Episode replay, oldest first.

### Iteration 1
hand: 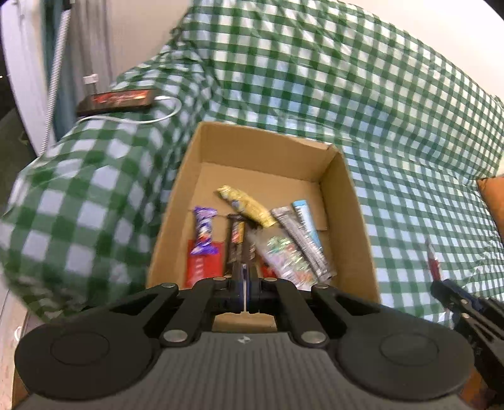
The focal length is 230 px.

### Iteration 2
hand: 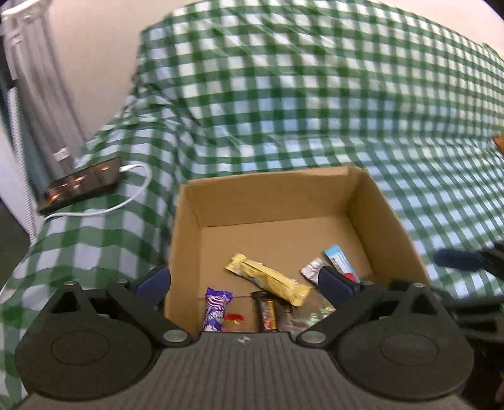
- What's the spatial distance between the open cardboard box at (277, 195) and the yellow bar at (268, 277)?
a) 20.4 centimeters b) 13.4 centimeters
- b
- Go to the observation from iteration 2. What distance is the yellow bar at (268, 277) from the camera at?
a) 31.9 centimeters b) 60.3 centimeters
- a
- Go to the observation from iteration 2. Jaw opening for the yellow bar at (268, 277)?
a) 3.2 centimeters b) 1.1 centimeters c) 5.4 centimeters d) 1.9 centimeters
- a
